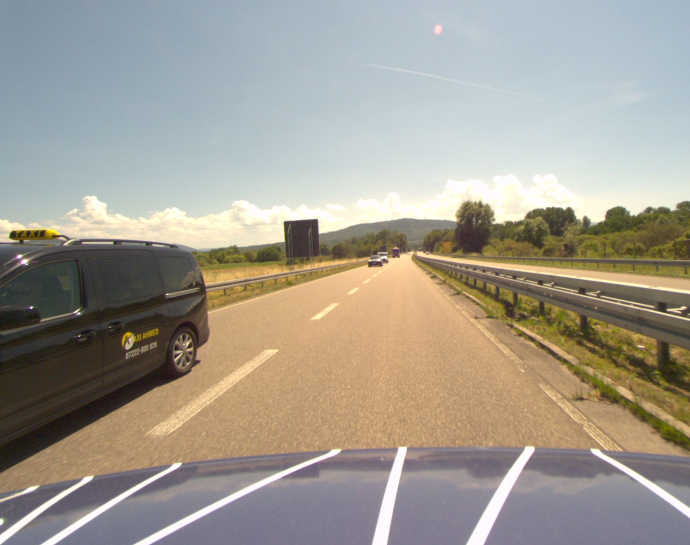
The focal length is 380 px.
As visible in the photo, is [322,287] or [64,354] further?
[322,287]

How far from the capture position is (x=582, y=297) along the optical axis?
587 centimetres

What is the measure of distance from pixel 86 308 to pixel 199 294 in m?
2.02

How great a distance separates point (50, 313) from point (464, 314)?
8038 millimetres

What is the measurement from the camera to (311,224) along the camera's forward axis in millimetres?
36293

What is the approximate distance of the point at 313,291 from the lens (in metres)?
18.7

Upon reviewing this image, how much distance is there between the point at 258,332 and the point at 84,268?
5.09 metres

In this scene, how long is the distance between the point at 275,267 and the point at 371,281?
8.63 metres

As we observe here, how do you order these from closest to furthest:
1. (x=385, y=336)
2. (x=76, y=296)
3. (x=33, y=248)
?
1. (x=76, y=296)
2. (x=33, y=248)
3. (x=385, y=336)

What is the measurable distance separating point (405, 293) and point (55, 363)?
12742 millimetres

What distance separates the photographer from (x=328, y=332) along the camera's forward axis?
8476mm

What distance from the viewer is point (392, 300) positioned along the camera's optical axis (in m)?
13.4

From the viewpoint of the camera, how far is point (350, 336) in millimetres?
7979

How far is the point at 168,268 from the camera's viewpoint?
18.3ft

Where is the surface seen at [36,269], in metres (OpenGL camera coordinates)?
(-2.70, 0.04, -3.87)

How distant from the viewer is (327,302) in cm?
1401

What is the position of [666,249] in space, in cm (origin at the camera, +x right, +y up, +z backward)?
(3217, 227, -3280)

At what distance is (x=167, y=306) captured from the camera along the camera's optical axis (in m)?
5.35

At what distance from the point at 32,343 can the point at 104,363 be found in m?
0.87

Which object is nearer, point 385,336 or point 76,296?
point 76,296

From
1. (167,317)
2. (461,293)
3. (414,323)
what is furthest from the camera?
(461,293)

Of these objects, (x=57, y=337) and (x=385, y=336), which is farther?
(x=385, y=336)

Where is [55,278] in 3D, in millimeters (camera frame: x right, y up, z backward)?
(-2609, -47, -3958)
